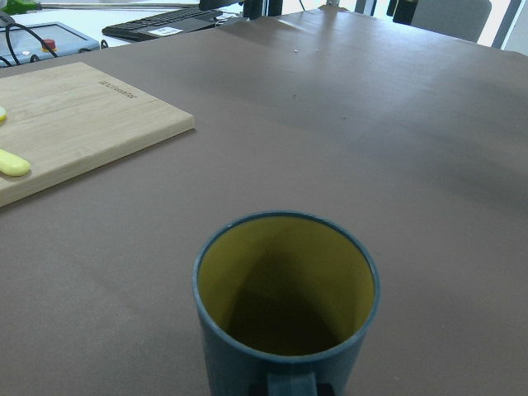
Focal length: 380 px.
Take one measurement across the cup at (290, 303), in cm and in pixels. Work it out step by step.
Actual size ≈ 7.1 cm
Opposite edges: (196, 303), (377, 303)
Apparent size = 377 - 196 = 181 px
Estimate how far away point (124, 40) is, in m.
1.055
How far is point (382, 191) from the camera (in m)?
0.415
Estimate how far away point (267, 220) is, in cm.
18.7
